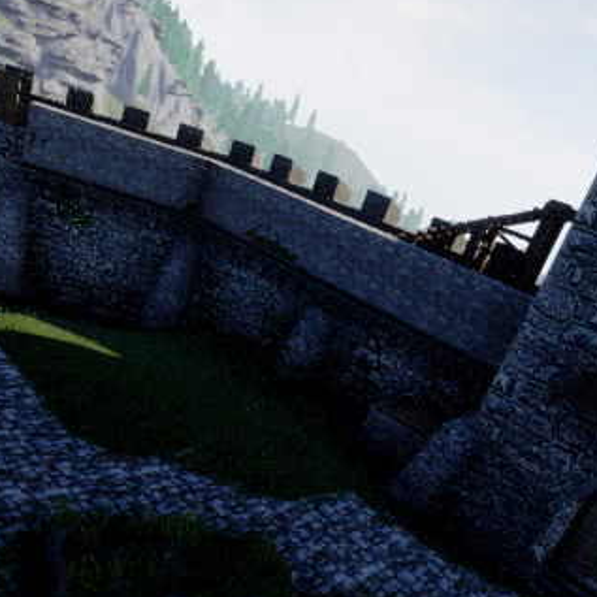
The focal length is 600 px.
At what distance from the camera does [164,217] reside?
2958cm

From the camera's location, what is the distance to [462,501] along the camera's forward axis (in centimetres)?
1769

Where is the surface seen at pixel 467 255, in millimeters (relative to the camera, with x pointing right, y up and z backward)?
(6054, 1441, -22241)

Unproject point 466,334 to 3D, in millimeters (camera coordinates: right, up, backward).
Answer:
(5806, -1344, -21234)

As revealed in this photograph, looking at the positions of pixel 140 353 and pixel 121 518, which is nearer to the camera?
pixel 121 518

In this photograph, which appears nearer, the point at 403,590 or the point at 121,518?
the point at 121,518

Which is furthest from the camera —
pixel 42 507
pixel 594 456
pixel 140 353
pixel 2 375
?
pixel 140 353

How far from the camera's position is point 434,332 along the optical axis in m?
21.9

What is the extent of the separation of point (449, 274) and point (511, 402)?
5.86 meters

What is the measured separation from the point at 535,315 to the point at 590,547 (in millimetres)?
8079

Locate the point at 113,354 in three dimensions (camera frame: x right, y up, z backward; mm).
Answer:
(-6806, -2143, -21784)

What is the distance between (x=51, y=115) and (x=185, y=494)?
777 inches

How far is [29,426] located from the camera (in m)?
15.5

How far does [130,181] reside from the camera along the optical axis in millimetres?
28487

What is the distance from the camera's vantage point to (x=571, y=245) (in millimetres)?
16370

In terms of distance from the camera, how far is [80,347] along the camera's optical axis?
21231 mm

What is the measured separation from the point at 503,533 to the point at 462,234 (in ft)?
37.7

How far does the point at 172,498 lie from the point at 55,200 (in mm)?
19127

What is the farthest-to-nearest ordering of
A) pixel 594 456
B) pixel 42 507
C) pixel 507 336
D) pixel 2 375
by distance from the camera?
1. pixel 507 336
2. pixel 2 375
3. pixel 594 456
4. pixel 42 507

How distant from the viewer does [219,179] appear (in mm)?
28187

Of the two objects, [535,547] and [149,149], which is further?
[149,149]

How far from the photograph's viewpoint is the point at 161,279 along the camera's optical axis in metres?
29.3

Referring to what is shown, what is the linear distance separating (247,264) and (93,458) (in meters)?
14.2
